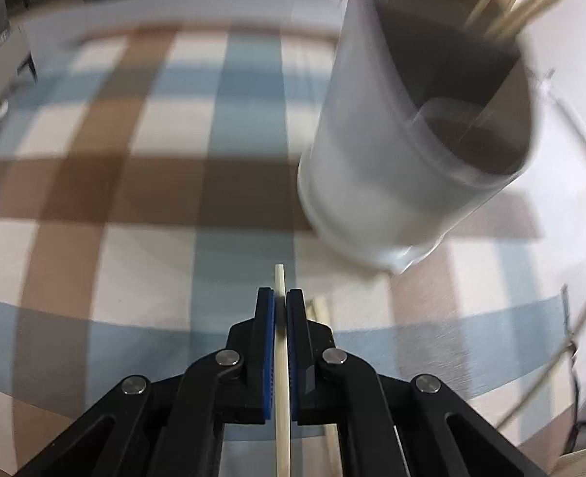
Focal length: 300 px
Would you say the spot at (x=267, y=447) or the spot at (x=98, y=166) is farther from the camera?
spot at (x=98, y=166)

Estimate depth: the spot at (x=73, y=349). [inches] Leave out the unit.
5.1

How far does the spot at (x=156, y=65) sit from the spot at (x=98, y=166) (inches)? Leave out the unit.
5.4

How far away does the spot at (x=93, y=84) sit from the point where this was shot (inches)? Leave out the unit.
8.6

From where this photo was taken, how far away is the spot at (x=156, y=65) (inches)? Leave out the unit.
9.6

